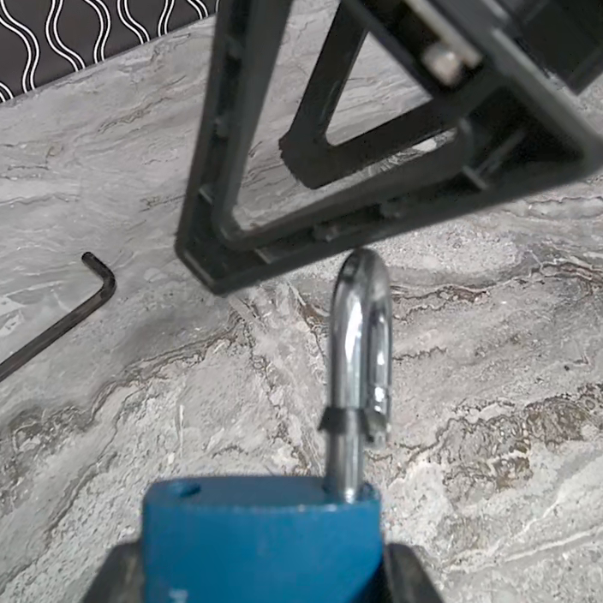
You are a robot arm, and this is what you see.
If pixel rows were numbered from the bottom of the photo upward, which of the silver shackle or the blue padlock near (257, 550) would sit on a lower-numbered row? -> the blue padlock
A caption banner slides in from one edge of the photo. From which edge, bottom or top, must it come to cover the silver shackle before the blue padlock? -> top
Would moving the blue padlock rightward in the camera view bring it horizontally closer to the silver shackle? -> yes
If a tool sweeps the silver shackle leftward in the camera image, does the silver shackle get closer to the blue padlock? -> yes
